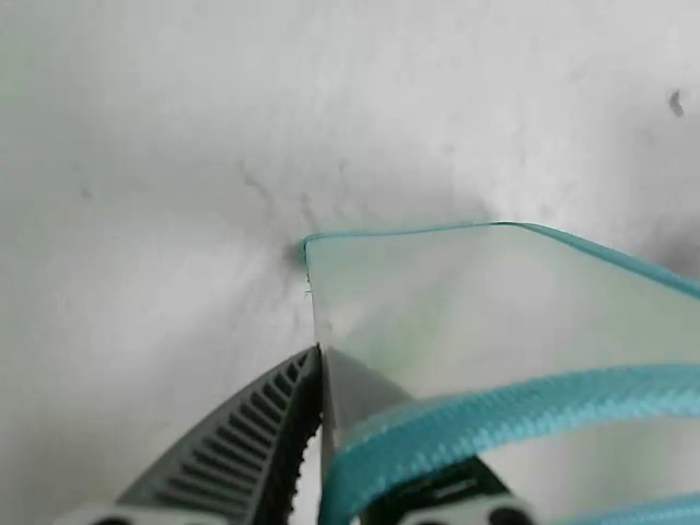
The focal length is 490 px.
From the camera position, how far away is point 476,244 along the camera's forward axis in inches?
10.19

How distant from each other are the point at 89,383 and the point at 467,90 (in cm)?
26.6

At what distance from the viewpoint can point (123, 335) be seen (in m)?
0.272

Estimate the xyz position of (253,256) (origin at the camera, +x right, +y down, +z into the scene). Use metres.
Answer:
(-0.054, -0.005, 0.275)

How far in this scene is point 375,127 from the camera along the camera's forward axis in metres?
0.281

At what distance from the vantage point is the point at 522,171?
27.8 centimetres

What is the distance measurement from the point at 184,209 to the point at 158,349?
78 mm

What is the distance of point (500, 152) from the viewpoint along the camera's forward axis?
0.915ft

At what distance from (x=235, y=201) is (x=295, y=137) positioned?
1.97 inches

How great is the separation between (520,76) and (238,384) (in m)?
0.234

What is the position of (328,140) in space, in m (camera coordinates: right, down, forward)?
(-0.012, -0.071, 0.280)

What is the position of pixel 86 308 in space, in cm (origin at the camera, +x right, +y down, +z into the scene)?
(-14.4, 2.4, 27.3)

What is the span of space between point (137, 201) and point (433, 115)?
6.85 inches

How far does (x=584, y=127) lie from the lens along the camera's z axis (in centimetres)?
28.0

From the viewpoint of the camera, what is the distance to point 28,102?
0.283m

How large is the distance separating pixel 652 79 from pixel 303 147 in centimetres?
20.3

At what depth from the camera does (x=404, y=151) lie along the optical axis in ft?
0.917

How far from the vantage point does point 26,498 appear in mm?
265
